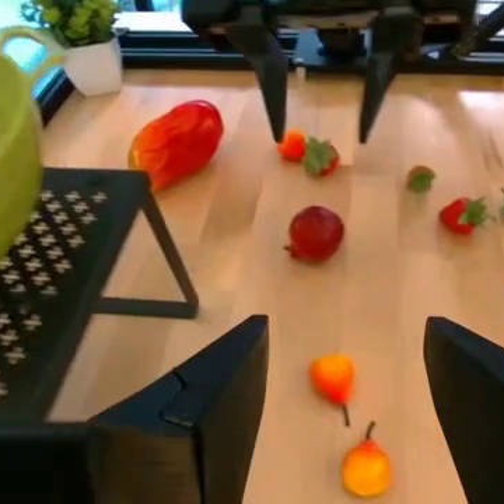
Query: After a quarter turn to the left, which edge would the small orange pear-shaped fruit near (x=366, y=469) be closer to, the top or bottom?
Result: top
Query: Project the centers of the red strawberry near (x=462, y=216) and the small orange pear-shaped fruit near (x=366, y=469) onto the image's horizontal axis. Which end of the resulting interval, right or left, comes from the small orange pear-shaped fruit near (x=366, y=469)?
Result: left
Query: Could a small rightward step, from the camera's view, help line the gripper up with the red strawberry near (x=462, y=216)?
Result: yes
Query: Starting at the camera, which would the arm touch after the shorter straight move, the small orange pear-shaped fruit near (x=366, y=469) or the red strawberry near (x=462, y=216)?
Result: the small orange pear-shaped fruit
